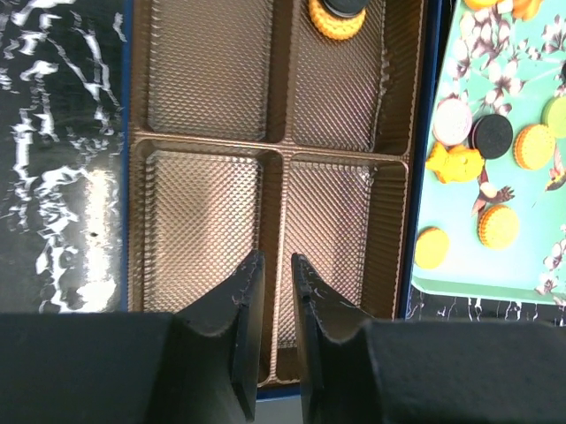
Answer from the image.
- If a flashlight at the black cookie at pixel x=492, y=132 were aimed straight at the orange cookie at pixel x=337, y=28, which way across the photo would its beam point, right or left?
- Left.
- If the screen darkens row by row starting at the top, which of the black cookie at pixel x=492, y=132 or the orange cookie at pixel x=337, y=28 goes dark first?
- The orange cookie.
- After a horizontal mirror of the image, is the orange cookie at pixel x=337, y=28 found to the left or right of the black cookie at pixel x=492, y=132?
- Right.
- Viewing this photo on a small screen that starts at the top and scrolls down, which of the orange cookie at pixel x=337, y=28 or the black cookie at pixel x=492, y=132 comes into view first?
- The orange cookie.
